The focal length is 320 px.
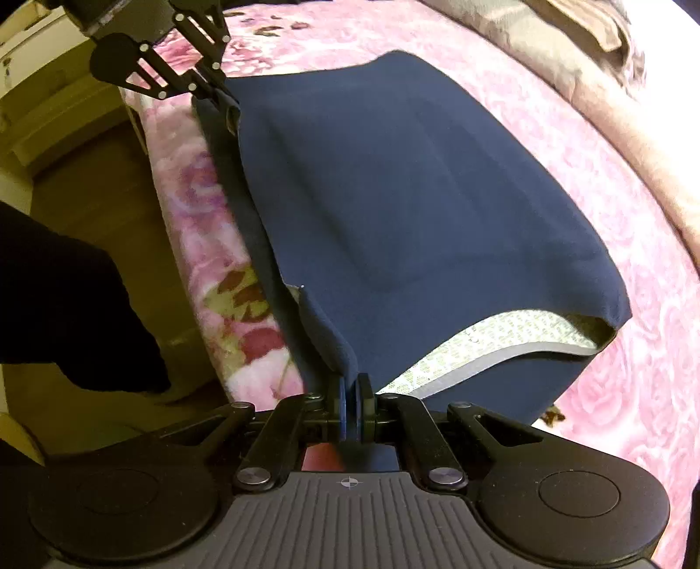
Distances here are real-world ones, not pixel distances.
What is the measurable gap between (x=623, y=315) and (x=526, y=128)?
0.335 meters

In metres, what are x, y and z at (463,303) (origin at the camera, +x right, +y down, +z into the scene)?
(0.095, 0.000, 0.248)

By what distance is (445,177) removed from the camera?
0.296 m

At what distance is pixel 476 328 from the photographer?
9.62 inches

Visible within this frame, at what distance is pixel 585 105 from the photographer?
46.1 cm

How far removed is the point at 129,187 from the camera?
3.100ft

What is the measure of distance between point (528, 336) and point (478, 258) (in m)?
0.081

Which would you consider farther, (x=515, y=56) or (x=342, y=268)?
(x=515, y=56)

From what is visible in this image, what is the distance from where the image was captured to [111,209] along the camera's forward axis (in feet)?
2.973

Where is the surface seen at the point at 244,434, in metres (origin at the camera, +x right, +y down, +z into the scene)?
(-0.027, 0.035, 0.081)

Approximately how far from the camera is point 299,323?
23.2 centimetres

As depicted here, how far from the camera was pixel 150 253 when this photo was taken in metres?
0.871

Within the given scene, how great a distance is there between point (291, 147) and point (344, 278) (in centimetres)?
14.8

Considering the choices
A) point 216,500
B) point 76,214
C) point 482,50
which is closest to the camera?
point 216,500

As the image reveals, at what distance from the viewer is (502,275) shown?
261 millimetres

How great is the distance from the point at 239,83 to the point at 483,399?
1.467 ft

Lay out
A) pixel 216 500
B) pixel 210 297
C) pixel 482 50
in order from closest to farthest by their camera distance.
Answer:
1. pixel 216 500
2. pixel 210 297
3. pixel 482 50

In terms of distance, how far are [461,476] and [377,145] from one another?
312 mm

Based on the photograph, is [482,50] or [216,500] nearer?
[216,500]

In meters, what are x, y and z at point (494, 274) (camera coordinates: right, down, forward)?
(0.129, -0.025, 0.260)

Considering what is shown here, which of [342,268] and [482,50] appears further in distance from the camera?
[482,50]

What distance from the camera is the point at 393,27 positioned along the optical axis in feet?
1.637

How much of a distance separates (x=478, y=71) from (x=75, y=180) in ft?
4.723
